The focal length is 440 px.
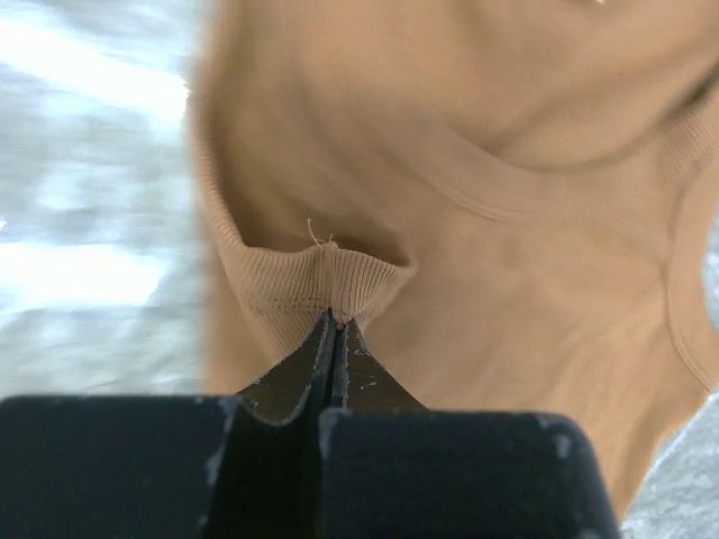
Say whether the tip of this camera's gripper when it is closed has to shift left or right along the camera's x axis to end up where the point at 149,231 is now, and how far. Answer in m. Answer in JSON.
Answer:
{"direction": "left", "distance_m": 0.071}

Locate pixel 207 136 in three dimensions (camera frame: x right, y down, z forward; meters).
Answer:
(-0.054, -0.049, 0.157)

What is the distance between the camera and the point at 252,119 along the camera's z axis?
0.160 meters

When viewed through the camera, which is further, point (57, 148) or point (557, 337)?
point (557, 337)

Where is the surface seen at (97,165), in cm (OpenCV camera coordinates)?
(-9.1, -3.7, 15.2)

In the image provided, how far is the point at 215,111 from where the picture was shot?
15.6cm

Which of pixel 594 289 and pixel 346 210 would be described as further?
pixel 594 289

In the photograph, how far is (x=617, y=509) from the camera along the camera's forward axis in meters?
0.293

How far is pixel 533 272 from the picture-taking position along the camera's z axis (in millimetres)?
214

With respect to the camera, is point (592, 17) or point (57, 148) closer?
point (57, 148)

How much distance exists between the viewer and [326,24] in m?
0.156

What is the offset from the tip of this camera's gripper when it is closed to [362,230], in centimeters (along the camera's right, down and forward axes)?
(0.8, -3.5, 3.2)

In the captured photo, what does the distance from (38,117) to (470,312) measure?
187mm

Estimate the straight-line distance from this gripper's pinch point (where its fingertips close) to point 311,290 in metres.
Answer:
0.020

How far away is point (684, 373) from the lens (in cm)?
26.8

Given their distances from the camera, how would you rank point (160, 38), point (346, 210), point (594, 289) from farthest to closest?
point (594, 289) → point (346, 210) → point (160, 38)

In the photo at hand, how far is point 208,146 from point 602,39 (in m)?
0.167

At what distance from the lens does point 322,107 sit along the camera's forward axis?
164mm

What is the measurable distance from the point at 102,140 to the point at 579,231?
0.207 meters

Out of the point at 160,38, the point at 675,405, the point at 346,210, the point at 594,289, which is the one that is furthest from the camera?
the point at 675,405

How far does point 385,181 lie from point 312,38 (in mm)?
59

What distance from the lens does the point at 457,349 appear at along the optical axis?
216 millimetres

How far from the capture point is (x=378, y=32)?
16.1cm

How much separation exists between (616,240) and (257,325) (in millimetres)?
180

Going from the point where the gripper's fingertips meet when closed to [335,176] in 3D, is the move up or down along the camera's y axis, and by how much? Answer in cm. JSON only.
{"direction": "up", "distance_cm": 5.5}

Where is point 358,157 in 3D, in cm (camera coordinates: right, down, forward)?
(0.0, -4.5, 17.3)

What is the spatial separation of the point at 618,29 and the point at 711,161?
0.087 metres
